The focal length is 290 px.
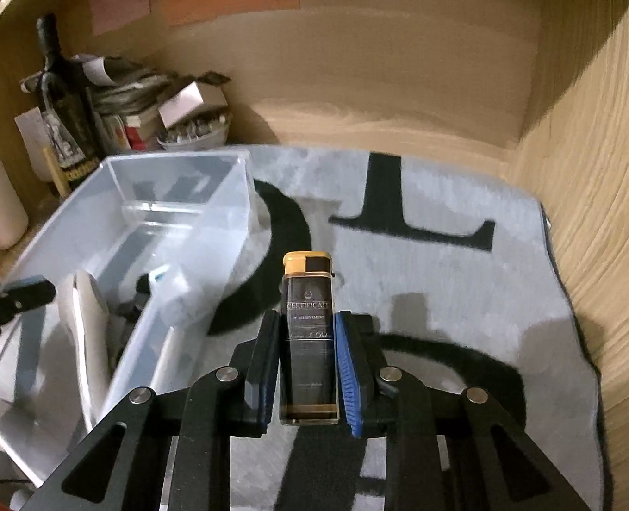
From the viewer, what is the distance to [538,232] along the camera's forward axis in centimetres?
23.7

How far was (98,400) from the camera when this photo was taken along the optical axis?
11.7 cm

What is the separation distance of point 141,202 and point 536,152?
464 millimetres

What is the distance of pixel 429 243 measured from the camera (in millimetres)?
247

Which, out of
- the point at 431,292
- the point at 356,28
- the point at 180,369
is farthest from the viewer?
the point at 356,28

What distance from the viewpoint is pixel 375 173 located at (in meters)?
0.318

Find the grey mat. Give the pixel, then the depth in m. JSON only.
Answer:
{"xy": [451, 291], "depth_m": 0.209}

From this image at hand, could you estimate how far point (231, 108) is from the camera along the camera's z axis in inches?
14.79

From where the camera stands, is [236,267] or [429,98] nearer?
[236,267]

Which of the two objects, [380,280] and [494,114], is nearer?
[380,280]

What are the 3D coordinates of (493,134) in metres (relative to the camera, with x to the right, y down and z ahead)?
(0.250, -0.166, 0.316)

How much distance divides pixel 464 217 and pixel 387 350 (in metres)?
0.179

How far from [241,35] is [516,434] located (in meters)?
0.448

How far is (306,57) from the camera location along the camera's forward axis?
1.009 ft

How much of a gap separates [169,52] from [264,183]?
28.4cm

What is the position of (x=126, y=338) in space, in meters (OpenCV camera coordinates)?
(-0.130, 0.058, 0.162)

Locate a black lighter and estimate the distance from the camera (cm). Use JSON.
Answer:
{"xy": [309, 328], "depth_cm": 11.0}

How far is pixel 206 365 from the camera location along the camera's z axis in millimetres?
169

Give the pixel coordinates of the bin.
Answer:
(202, 221)

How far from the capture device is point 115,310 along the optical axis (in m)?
0.189
